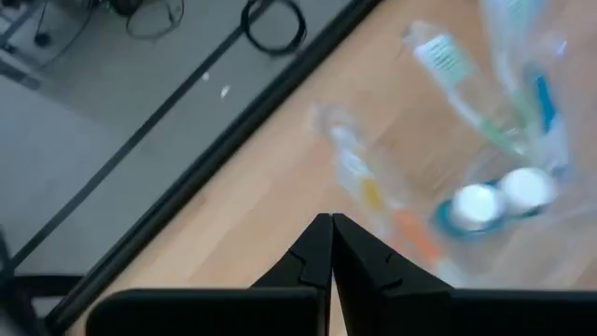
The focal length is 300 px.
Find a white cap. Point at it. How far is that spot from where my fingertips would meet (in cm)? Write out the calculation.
Where the fingertips would meet: at (328, 223), depth: about 11.0 cm
White cap: at (478, 202), depth: about 18.2 cm
Ahead = object depth - fingertip depth = 18.2 - 11.0 = 7.2 cm
Right of the fingertips: about 9.7 cm
Down from the fingertips: about 0.0 cm
Total distance = sqrt(ahead^2 + right^2 + down^2) = sqrt(7.2^2 + 9.7^2 + 0.0^2) = 12.1 cm
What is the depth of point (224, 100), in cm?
146.5
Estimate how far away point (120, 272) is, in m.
0.339
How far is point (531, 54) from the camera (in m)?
0.278
